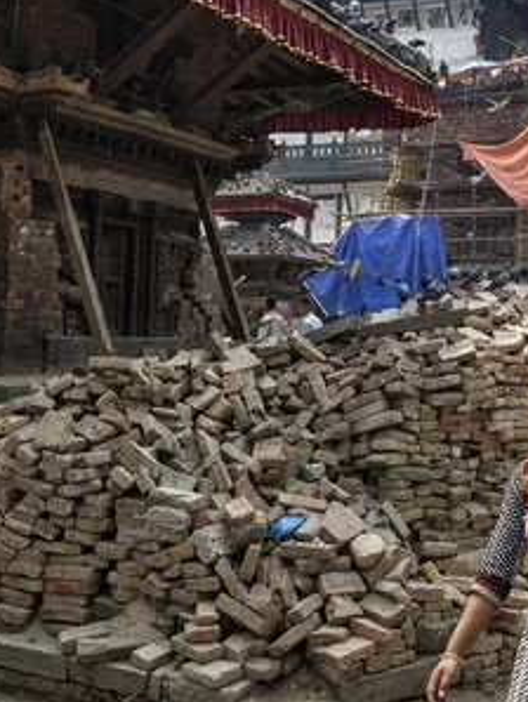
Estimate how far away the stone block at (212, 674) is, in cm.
439.8
